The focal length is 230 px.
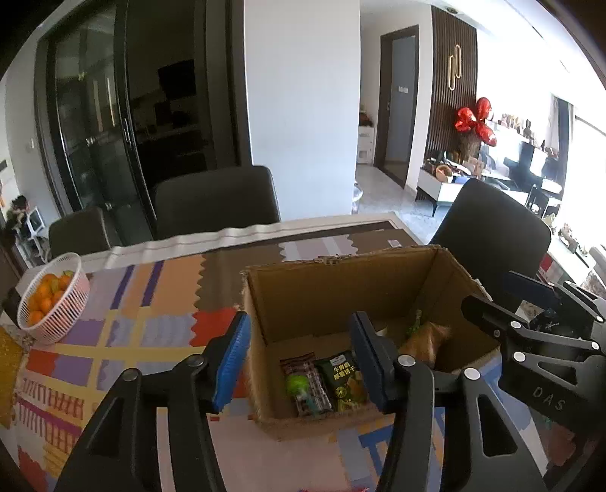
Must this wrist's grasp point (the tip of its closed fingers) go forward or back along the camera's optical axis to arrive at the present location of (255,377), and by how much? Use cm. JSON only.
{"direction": "forward", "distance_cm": 2.7}

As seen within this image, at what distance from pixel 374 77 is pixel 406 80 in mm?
509

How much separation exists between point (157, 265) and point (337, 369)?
43.4 cm

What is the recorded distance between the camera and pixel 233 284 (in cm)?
41.4

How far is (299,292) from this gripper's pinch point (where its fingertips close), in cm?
11.8

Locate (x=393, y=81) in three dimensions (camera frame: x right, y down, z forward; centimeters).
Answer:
(132.3, -249.6, 240.4)

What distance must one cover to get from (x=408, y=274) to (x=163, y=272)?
1.519 feet

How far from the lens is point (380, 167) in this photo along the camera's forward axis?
322.3 centimetres

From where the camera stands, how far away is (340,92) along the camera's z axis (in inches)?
39.01

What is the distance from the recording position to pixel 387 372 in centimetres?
7.3

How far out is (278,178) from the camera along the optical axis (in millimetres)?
1256

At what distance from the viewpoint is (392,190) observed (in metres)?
2.563

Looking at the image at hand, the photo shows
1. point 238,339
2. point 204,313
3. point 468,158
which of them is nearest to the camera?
point 238,339

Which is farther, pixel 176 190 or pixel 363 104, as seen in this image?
pixel 363 104

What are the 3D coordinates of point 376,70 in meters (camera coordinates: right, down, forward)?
(1.091, -2.680, 2.395)

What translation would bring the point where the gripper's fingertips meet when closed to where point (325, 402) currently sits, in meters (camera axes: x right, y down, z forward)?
(0.030, 0.133, 0.100)

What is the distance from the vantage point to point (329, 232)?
1.764 ft

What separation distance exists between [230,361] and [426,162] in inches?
100.77

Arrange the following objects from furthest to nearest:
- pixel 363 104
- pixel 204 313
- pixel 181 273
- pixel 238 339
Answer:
pixel 363 104
pixel 181 273
pixel 204 313
pixel 238 339

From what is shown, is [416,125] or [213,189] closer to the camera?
[213,189]

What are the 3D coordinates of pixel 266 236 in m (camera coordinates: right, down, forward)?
(-0.077, -0.048, 0.533)

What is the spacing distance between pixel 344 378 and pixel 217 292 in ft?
0.861

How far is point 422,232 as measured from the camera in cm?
187.3

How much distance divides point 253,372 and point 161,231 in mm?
618

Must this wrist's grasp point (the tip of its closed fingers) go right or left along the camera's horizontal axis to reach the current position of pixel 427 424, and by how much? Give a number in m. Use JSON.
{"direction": "right", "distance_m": 0.036}

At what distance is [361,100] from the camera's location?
3038 mm

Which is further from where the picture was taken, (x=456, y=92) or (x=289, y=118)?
(x=456, y=92)
